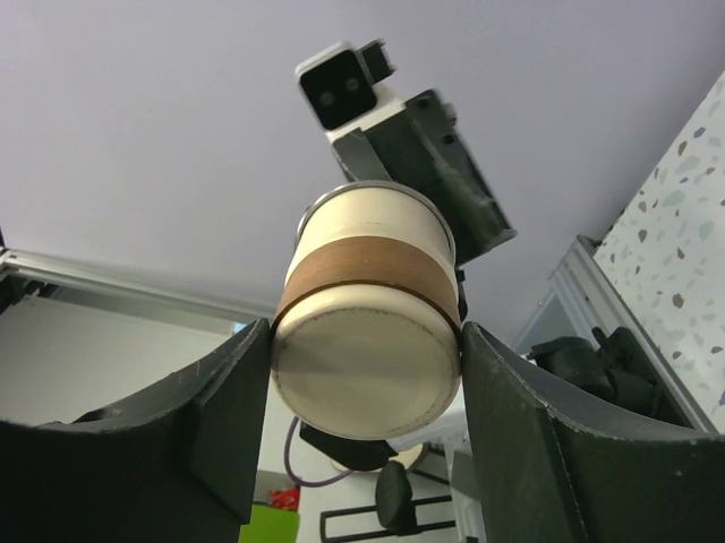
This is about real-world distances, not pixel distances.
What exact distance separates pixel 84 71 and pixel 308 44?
0.29 meters

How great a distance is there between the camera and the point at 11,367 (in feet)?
8.35

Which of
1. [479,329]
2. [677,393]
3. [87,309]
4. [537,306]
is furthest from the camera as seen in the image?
[87,309]

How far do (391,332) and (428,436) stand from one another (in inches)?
17.36

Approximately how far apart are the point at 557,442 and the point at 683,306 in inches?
22.16

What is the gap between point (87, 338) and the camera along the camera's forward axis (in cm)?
279.4

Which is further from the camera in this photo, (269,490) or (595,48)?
(269,490)

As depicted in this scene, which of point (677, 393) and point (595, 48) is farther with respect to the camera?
point (595, 48)

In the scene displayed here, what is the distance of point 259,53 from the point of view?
0.56m

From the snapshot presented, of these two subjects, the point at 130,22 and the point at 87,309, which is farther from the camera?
the point at 87,309

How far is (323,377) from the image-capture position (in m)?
0.14

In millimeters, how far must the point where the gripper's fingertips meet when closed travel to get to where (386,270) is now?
23

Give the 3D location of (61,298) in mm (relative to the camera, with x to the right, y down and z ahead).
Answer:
(-2124, 135, 3021)

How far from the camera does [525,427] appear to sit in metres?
0.08

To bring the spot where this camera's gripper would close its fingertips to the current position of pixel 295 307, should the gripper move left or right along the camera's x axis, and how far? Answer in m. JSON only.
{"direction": "left", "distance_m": 0.022}

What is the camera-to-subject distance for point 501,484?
0.321 feet

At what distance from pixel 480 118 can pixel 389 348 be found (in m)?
0.55

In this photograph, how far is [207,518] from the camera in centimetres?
8.6

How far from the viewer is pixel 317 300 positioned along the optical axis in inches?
5.30

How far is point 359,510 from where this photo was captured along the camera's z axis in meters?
2.16

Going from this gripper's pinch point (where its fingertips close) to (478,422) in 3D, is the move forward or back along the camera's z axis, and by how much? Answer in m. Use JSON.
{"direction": "back", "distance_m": 0.030}

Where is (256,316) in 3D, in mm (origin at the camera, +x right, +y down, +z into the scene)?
(-206, 68, 798)

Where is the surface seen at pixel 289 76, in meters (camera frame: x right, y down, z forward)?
(-0.106, -0.262, 0.574)

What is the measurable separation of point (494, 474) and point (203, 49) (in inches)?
23.97

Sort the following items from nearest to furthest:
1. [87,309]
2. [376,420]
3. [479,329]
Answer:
[479,329] < [376,420] < [87,309]

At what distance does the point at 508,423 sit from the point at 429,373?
0.05 metres

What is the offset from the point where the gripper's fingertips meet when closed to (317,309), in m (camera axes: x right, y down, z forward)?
(-0.015, -0.009, -0.017)
